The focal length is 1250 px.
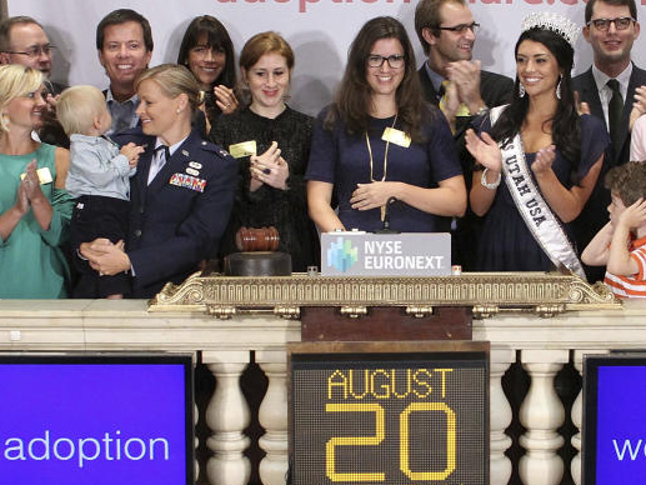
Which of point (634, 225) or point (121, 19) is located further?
point (121, 19)

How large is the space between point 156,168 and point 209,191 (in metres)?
0.25

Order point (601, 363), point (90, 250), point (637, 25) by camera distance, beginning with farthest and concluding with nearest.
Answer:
point (637, 25) > point (90, 250) > point (601, 363)

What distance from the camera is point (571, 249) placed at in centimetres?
532

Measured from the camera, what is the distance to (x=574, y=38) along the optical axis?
19.6ft

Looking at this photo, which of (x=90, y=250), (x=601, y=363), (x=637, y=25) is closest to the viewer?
(x=601, y=363)

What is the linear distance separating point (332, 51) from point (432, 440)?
10.3 ft

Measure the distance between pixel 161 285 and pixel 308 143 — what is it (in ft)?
3.28

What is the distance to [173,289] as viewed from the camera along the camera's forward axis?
436 centimetres

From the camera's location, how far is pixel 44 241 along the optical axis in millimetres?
5354

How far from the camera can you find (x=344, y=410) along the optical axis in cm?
420

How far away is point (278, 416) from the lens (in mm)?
4344

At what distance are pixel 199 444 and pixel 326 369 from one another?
66cm

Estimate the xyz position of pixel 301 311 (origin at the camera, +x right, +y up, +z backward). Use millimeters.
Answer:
(-71, -233, -4216)

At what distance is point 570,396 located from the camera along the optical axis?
4610 millimetres

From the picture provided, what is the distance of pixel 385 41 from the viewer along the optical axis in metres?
5.32

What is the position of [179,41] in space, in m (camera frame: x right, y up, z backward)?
(-0.78, 1.09, -6.79)

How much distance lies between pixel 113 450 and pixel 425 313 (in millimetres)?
1158

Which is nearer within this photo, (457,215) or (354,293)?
(354,293)

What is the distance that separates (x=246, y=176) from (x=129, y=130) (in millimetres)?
571

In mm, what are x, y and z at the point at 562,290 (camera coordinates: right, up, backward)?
(814, -164, -4203)

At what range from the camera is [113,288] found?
5246 mm
